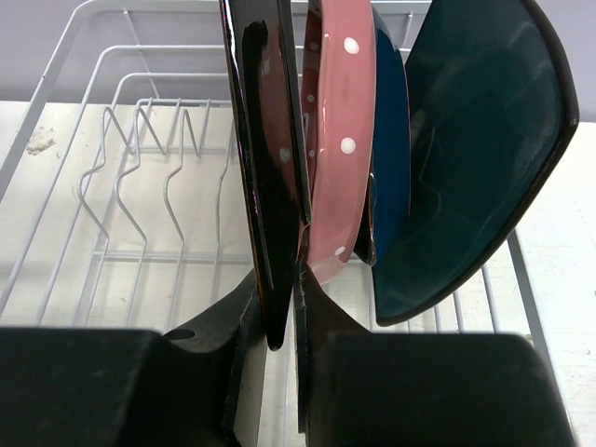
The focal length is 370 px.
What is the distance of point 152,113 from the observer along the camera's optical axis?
1.202 feet

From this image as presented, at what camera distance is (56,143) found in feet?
1.149

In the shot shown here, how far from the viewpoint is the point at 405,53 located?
0.312m

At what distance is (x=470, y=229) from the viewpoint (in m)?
0.166

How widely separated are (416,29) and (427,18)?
69 mm

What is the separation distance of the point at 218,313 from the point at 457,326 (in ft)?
0.819

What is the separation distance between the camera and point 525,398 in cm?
3.1

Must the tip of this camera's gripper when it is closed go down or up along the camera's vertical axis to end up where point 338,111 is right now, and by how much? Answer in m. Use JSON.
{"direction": "up", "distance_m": 0.065}

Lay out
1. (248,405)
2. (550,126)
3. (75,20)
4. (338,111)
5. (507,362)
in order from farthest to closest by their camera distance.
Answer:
(75,20) → (338,111) → (550,126) → (248,405) → (507,362)

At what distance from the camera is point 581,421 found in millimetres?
30

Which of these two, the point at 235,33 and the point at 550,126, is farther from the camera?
the point at 550,126

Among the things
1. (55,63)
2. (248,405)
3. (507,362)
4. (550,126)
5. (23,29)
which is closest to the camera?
(507,362)

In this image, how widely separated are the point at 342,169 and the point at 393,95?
2.87 inches

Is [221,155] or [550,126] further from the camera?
[221,155]

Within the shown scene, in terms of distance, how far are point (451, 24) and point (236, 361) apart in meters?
0.227

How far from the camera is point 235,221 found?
0.320 m

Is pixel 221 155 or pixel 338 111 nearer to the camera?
pixel 338 111

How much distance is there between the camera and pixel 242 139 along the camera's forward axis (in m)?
0.096

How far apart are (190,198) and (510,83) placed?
259 millimetres

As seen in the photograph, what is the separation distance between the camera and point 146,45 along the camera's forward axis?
32.6 centimetres

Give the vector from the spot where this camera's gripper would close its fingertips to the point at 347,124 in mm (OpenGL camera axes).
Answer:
(27, 60, -3)

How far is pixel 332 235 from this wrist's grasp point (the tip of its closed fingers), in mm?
34

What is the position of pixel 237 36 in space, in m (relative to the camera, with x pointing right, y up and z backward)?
(-0.015, 0.048, -0.090)

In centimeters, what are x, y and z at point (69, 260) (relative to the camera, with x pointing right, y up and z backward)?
(-19.2, -2.6, -30.3)

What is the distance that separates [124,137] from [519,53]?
316 millimetres

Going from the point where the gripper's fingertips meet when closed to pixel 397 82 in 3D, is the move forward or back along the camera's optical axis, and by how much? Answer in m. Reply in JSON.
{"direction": "forward", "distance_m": 0.055}

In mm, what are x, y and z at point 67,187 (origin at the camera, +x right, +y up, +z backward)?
(-212, 38, -331)
